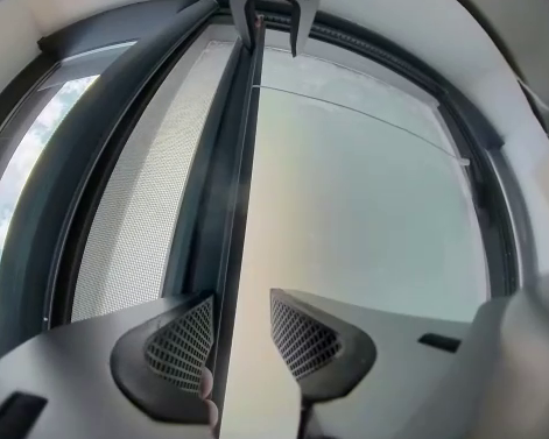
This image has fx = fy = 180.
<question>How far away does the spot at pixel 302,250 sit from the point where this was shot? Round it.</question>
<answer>0.20 m</answer>
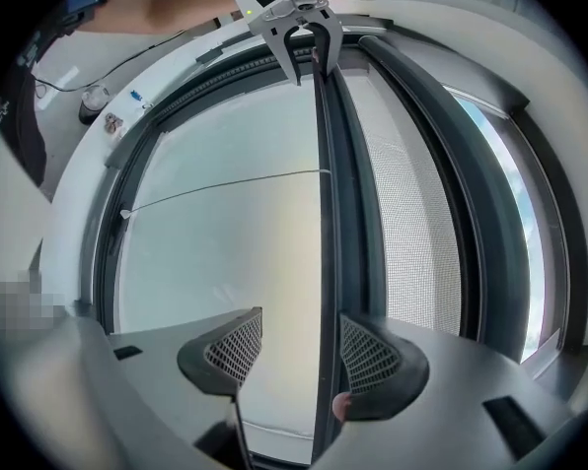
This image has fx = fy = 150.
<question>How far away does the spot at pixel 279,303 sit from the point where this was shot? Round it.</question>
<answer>0.19 m</answer>
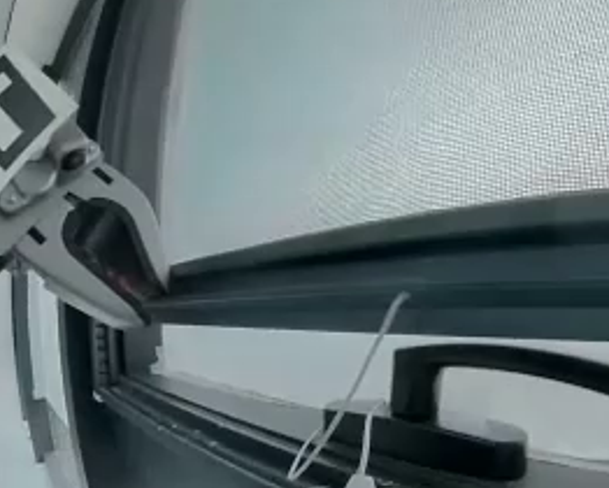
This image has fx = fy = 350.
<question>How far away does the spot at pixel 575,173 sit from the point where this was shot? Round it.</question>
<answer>0.15 m</answer>
